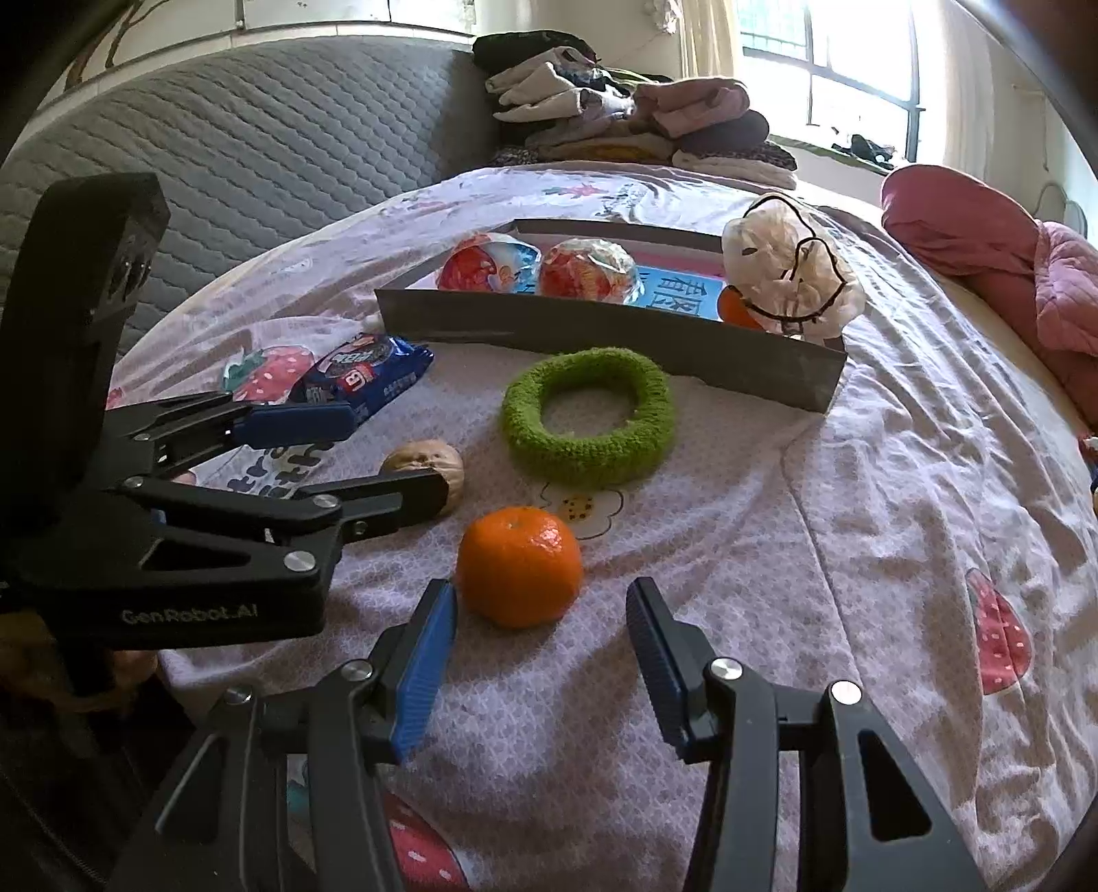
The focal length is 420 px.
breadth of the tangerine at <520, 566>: 3.8cm
